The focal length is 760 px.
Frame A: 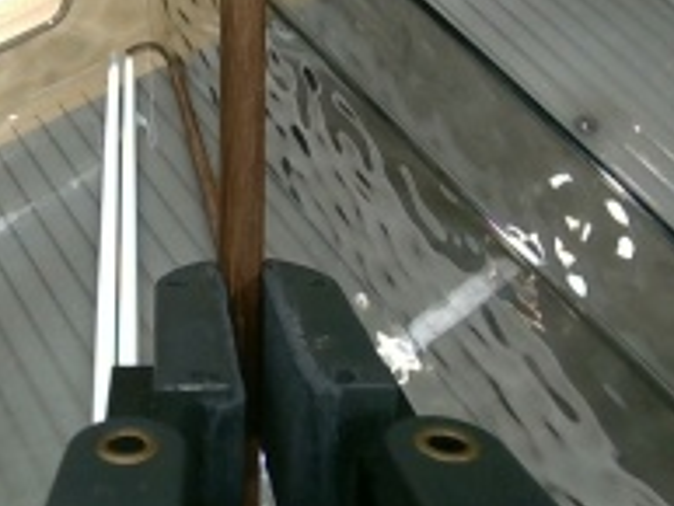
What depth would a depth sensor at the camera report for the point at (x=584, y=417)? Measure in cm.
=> Somewhere near 20 cm.
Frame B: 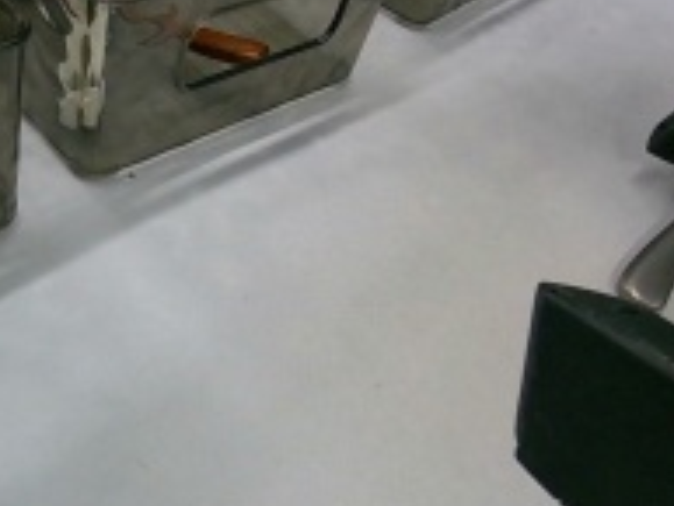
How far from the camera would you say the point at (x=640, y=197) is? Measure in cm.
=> 37 cm.
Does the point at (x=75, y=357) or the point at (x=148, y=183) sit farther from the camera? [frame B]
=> The point at (x=148, y=183) is more distant.
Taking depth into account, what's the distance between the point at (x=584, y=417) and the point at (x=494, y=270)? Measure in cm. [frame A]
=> Around 4 cm.
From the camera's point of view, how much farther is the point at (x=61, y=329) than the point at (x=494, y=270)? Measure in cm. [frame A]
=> Something like 4 cm.
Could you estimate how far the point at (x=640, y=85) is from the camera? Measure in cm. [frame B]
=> The point at (x=640, y=85) sits about 44 cm away.
